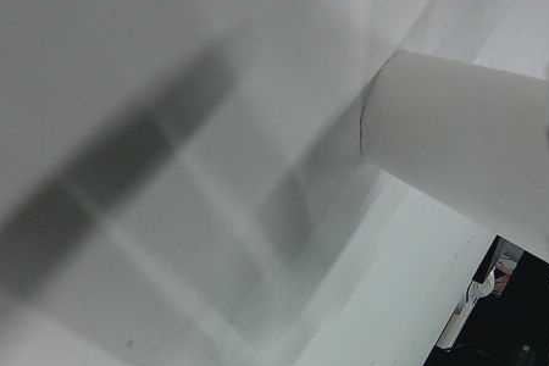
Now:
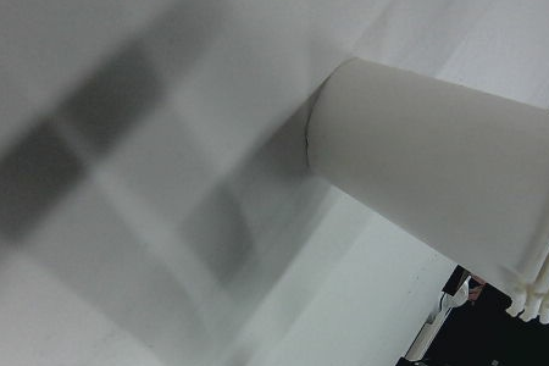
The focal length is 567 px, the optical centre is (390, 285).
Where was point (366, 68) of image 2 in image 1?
[414, 60]
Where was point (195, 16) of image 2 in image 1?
[275, 18]
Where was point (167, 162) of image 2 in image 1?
[250, 152]
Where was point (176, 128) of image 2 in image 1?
[257, 120]
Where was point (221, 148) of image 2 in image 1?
[292, 138]
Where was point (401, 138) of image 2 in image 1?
[453, 122]
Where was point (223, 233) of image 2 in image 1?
[291, 218]
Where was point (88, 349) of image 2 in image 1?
[183, 323]
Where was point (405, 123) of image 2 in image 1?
[456, 108]
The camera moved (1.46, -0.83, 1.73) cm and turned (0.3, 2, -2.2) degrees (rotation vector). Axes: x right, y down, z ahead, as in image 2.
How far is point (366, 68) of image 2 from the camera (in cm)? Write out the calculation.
Match in image 1: (414, 60)
Lens distortion: small
Corrected for the turn = (414, 60) rotated by (-0.3, -2, 2.2) degrees = (403, 64)
Disparity in x = 403 - 366 = 37 px
Pixels from centre = 403 - 390 = 13 px
Depth = (focal length · move right - pixels from centre · move ahead) / disparity = (567 · 1.46 - 13 · 1.73) / 37 = (827.82 - 22.49) / 37 = 805.33 / 37 = 21.8 cm
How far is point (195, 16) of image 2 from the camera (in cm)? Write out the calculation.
Match in image 1: (275, 18)
Lens distortion: small
Corrected for the turn = (275, 18) rotated by (-0.3, -2, 2.2) degrees = (265, 15)
Disparity in x = 265 - 195 = 70 px
Pixels from centre = 265 - 390 = -125 px
Depth = (focal length · move right - pixels from centre · move ahead) / disparity = (567 · 1.46 - (-125) · 1.73) / 70 = (827.82 - (-216.25)) / 70 = 1044.07 / 70 = 14.9 cm
